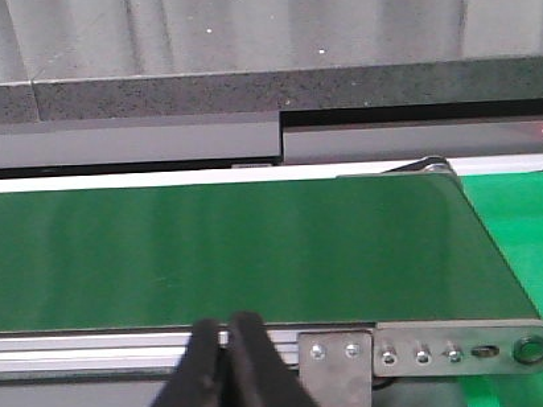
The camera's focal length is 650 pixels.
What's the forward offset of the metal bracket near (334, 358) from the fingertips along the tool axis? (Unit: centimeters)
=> About 15.1cm
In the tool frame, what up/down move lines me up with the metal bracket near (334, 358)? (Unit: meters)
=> Down by 0.105m
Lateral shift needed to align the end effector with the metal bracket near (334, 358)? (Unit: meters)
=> Right by 0.048m
